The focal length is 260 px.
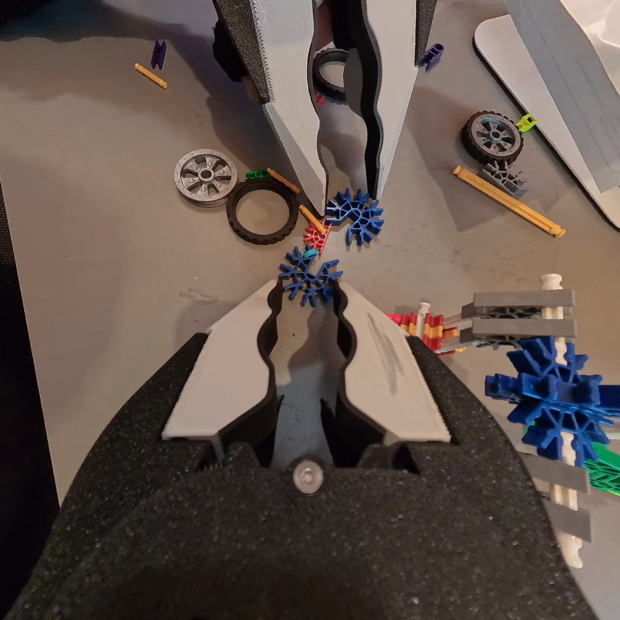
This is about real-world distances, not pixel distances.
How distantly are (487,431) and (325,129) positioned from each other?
8.07 inches

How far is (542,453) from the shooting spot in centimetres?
7.9

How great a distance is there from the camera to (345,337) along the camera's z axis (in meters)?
0.106

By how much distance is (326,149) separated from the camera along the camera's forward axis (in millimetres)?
184

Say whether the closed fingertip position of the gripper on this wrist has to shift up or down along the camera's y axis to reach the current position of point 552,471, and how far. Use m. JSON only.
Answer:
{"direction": "down", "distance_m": 0.062}

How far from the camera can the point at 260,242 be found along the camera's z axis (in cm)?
15.7

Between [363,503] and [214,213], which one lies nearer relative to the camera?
[363,503]

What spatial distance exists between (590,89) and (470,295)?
0.438 ft

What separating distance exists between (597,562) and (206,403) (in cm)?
21.8

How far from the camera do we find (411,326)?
14.2cm

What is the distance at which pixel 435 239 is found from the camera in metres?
0.175

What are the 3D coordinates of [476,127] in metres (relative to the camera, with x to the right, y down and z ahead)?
(0.125, -0.137, 0.195)

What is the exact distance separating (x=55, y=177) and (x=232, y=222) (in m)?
0.113

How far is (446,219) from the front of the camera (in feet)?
0.589

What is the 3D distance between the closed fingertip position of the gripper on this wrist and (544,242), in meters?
0.170

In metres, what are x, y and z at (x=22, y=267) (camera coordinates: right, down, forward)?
(-0.159, -0.024, 0.144)

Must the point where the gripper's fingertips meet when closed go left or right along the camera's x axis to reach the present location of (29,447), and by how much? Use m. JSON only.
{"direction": "left", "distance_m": 0.140}

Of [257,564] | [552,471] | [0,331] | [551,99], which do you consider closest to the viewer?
[257,564]

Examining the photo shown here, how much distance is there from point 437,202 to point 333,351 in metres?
0.129

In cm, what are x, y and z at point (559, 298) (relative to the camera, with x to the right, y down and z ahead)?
(8.6, -0.4, 8.9)

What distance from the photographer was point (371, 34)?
114 mm

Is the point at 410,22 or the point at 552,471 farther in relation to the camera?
the point at 410,22

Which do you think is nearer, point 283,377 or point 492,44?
point 283,377

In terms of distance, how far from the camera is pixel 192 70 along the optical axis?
0.189 m

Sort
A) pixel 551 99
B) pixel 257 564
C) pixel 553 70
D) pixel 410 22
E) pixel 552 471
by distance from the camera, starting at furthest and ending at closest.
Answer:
pixel 551 99
pixel 553 70
pixel 410 22
pixel 552 471
pixel 257 564

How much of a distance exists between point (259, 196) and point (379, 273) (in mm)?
93

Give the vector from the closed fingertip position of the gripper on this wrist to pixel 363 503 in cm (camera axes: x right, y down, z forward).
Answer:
(0.9, 5.0, -10.5)
